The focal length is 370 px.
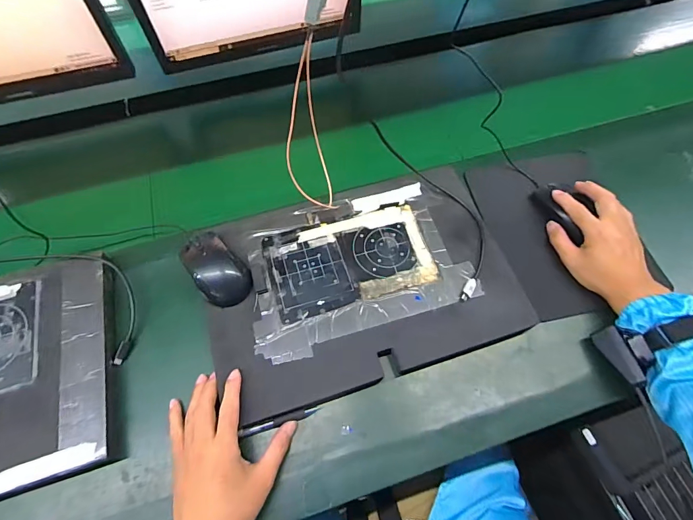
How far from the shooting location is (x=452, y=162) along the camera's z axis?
0.607 metres

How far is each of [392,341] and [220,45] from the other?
58.3 centimetres

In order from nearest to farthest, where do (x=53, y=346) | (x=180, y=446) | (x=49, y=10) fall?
(x=180, y=446)
(x=53, y=346)
(x=49, y=10)

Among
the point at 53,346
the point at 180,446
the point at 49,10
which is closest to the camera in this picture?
the point at 180,446

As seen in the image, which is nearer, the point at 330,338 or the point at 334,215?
the point at 330,338

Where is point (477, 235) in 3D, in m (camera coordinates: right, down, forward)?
(0.178, -0.034, 0.510)

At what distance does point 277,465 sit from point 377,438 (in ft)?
0.371

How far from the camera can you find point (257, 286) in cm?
47.2

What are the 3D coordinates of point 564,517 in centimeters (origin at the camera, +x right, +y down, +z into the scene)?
(43.3, 51.0, 74.3)

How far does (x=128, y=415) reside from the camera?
17.00 inches

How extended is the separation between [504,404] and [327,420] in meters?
0.206

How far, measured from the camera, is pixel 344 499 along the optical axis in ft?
1.288

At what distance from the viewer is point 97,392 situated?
16.34 inches

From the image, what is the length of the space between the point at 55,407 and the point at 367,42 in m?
1.066

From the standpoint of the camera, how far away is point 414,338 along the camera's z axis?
45.2cm

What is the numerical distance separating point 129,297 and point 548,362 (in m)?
0.531

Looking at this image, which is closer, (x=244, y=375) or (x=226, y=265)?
(x=244, y=375)

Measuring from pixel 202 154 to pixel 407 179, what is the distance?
0.524 m

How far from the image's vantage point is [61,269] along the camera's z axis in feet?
1.583

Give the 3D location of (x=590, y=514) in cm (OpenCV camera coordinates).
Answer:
(45.5, 47.5, 69.9)

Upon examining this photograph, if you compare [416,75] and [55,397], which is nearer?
[55,397]

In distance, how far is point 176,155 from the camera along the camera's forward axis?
849 millimetres

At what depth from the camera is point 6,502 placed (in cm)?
38.3
